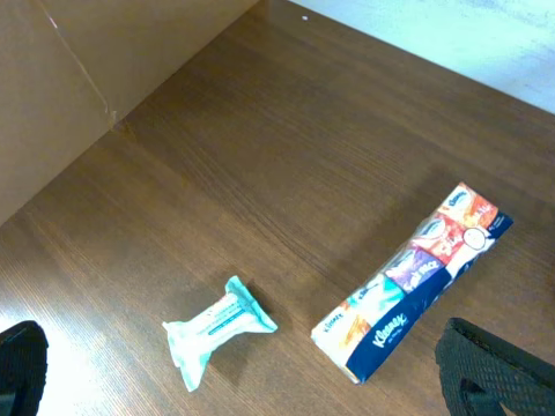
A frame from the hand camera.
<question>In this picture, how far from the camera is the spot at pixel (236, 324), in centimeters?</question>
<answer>Approximately 43.0 centimeters.</answer>
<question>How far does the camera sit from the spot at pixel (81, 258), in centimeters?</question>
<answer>Approximately 52.9 centimeters.</answer>
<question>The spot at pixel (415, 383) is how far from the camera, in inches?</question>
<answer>Approximately 17.1 inches.</answer>
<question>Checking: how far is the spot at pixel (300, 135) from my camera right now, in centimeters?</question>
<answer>Approximately 59.9 centimeters.</answer>
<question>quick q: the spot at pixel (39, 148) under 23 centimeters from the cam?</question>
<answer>No.</answer>
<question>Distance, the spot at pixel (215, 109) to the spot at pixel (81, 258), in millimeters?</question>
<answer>Approximately 320 millimeters.</answer>
